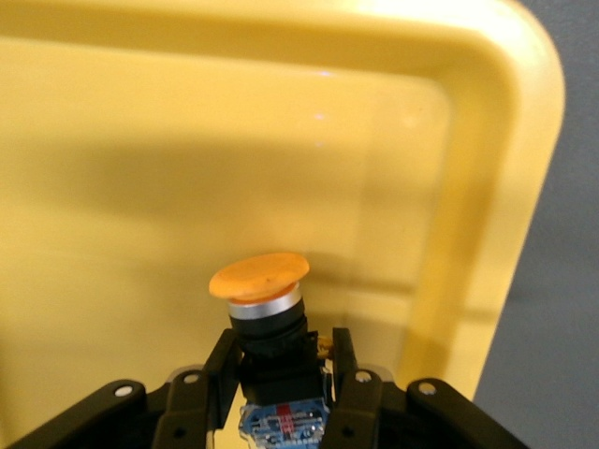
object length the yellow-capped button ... 3.9 cm
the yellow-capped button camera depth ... 13.3 cm
